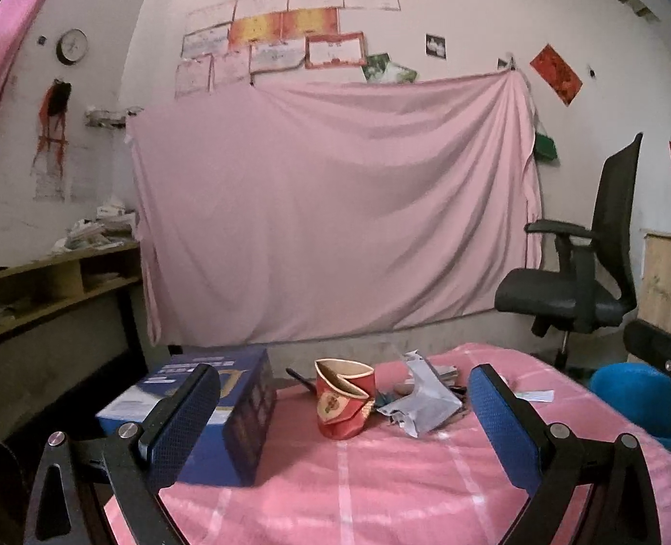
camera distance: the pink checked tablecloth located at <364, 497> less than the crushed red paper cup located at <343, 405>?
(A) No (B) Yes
B
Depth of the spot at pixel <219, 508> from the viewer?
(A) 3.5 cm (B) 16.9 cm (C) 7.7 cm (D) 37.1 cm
B
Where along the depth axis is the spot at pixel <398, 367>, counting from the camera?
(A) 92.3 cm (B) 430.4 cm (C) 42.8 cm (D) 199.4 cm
C
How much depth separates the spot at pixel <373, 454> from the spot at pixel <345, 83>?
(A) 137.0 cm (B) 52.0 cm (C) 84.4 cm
C
